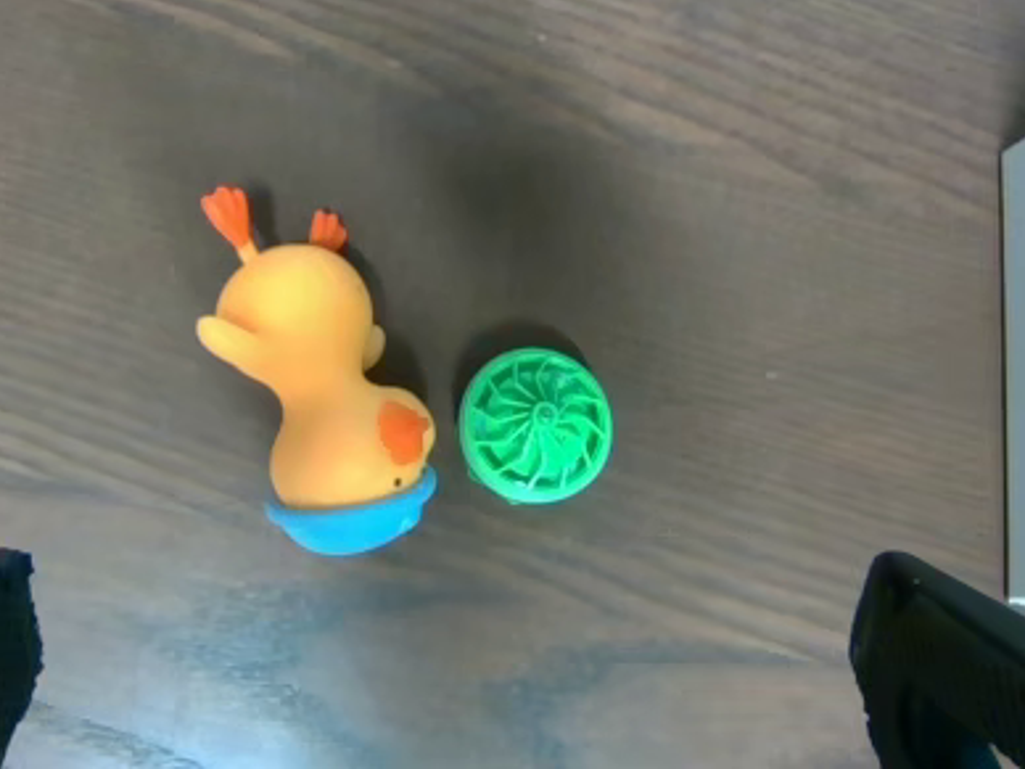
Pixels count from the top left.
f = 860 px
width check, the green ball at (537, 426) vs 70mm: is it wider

No

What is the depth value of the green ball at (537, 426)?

282mm

